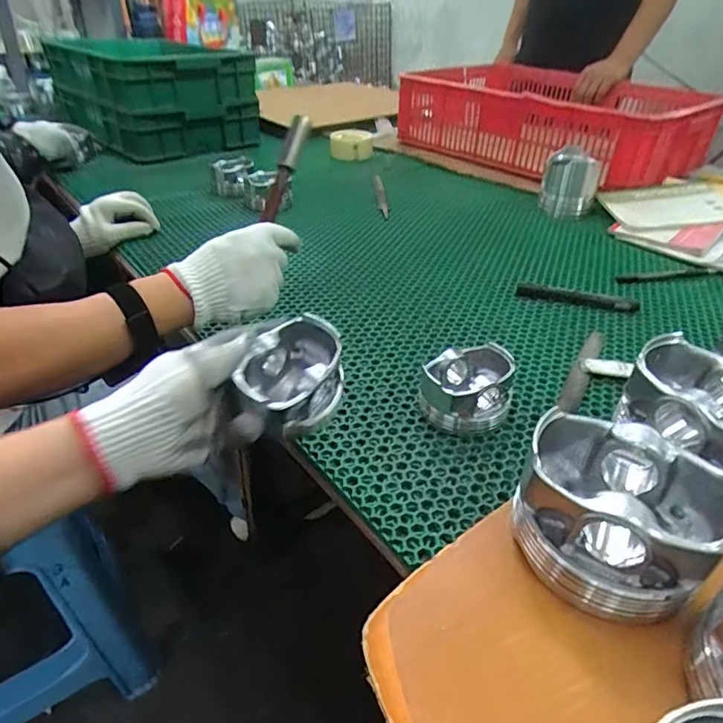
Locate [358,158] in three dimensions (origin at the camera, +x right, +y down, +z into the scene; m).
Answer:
(-0.006, -0.442, 1.121)

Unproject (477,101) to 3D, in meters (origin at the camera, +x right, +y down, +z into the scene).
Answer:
(0.238, -0.532, 1.054)

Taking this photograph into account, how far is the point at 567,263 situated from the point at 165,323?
542mm

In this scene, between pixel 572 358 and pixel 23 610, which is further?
pixel 23 610

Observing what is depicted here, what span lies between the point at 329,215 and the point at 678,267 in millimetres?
543

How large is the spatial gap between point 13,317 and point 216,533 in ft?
2.856

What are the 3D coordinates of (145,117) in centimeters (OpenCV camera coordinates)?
(-39.5, -44.5, 94.2)

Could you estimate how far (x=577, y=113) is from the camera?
35.80 inches

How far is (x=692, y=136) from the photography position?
955 millimetres

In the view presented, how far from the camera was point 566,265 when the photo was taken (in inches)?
28.39

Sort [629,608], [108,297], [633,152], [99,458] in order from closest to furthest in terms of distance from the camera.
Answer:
[629,608]
[99,458]
[108,297]
[633,152]

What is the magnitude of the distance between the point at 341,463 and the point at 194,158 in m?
0.882

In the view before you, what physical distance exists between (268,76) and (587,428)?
1618mm

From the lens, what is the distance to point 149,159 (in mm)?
1041

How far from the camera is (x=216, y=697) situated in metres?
0.894

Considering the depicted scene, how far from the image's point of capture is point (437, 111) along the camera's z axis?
117.4 cm

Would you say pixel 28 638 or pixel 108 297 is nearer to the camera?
pixel 108 297

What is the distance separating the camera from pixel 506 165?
1061 millimetres

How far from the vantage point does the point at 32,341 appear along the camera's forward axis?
0.410 m

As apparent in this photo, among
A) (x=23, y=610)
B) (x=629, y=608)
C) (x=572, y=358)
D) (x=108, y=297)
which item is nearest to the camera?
(x=629, y=608)

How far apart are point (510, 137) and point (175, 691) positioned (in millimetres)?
1208

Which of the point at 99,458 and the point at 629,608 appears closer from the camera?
the point at 629,608

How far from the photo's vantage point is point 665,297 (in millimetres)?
661
